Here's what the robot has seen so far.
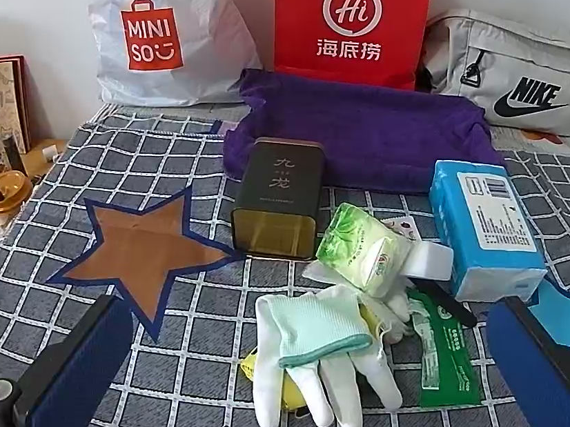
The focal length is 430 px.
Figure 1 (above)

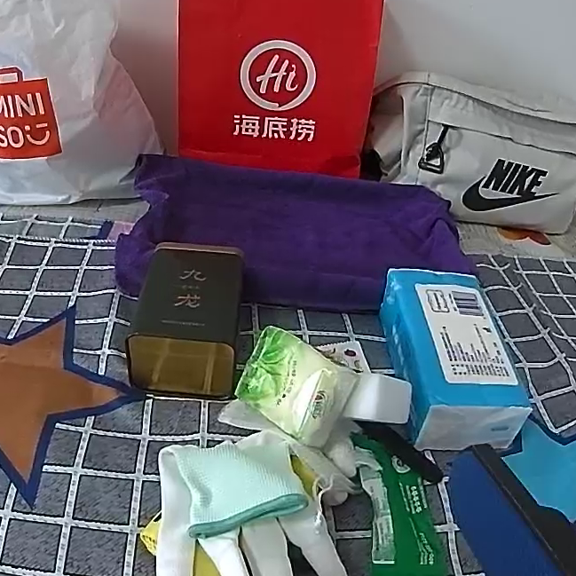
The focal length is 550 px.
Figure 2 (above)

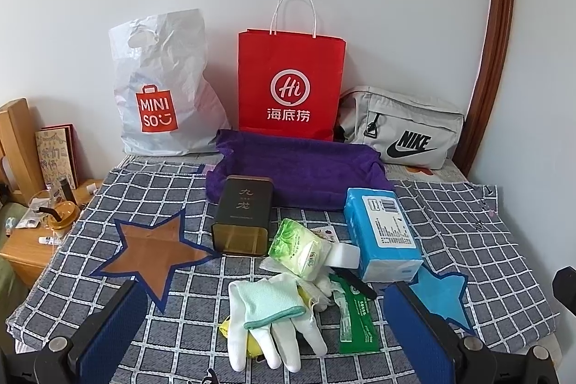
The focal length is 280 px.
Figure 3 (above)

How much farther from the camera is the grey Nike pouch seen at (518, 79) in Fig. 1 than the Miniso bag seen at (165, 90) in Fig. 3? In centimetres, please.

12.4

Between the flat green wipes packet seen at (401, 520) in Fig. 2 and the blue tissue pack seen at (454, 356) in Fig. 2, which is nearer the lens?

flat green wipes packet

